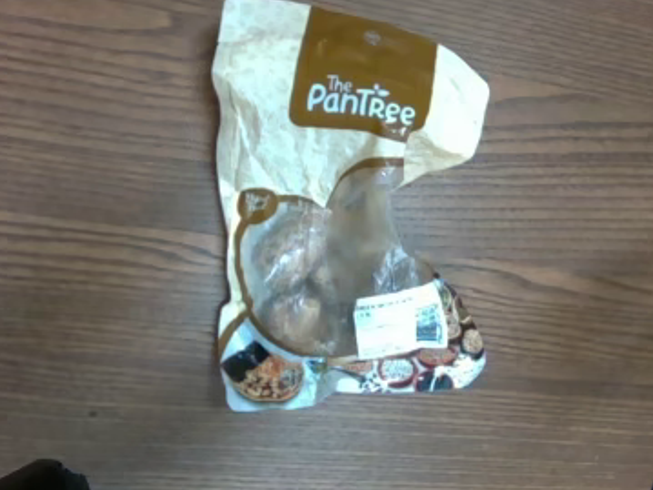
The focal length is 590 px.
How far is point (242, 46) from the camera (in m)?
0.29
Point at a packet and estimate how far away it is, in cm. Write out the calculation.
Location: (350, 101)
Edge pixels: (351, 17), (351, 392)
Apparent span = 392 - 17 = 375 px
Real span ≈ 19.6 cm
Distance = focal length * real span / apparent span = 590 * 19.6 / 375 = 30.8 cm
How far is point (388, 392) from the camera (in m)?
0.36
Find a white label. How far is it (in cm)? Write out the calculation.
Location: (399, 319)
Edge pixels: (354, 328), (442, 314)
Apparent span = sqrt((442 - 354)^2 + (328 - 314)^2) = 89 px
Real span ≈ 4.7 cm
Distance = focal length * real span / apparent span = 590 * 4.7 / 89 = 31.2 cm
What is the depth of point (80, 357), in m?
0.32
